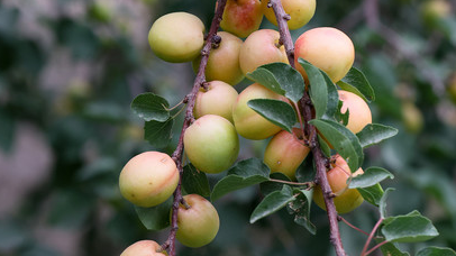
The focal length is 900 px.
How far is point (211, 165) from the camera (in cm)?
57.9
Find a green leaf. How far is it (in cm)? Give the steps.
Location: (320, 91)
Edges: (302, 58), (331, 117)
Apparent size = √((331 − 302)² + (117 − 58)²) = 66 px
Physical size ≈ 4.0 cm
Distance = focal length × physical size / apparent size = 900 × 4.0 / 66 = 54.5 cm
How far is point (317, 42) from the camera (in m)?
0.57
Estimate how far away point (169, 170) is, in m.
0.58
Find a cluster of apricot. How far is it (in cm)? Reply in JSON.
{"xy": [229, 103], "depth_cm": 59.9}
